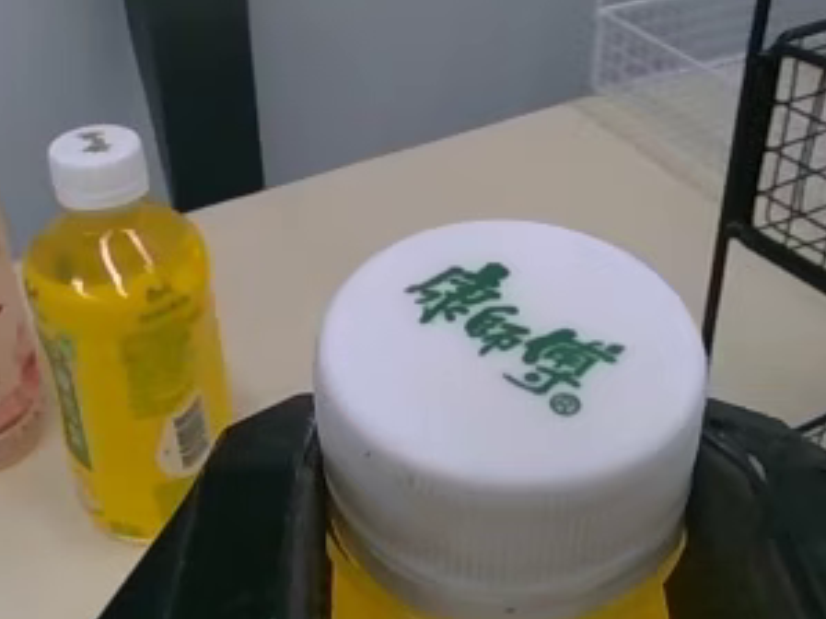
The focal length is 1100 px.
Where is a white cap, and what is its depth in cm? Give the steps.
Location: (512, 371)
Opposite edges: (319, 425), (700, 425)
Size in the image = 700 - 319 = 381 px
Real size ≈ 2.8 cm
Depth = focal length × real size / size in the image = 1100 × 2.8 / 381 = 8.1 cm
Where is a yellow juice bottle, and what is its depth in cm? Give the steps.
Location: (120, 288)
Opposite edges: (45, 352), (213, 309)
Size in the image = √((213 - 45)² + (352 - 309)²) = 173 px
Real size ≈ 5.7 cm
Depth = focal length × real size / size in the image = 1100 × 5.7 / 173 = 36.2 cm
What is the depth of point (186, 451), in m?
0.388
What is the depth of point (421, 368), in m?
0.081
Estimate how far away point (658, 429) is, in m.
0.077
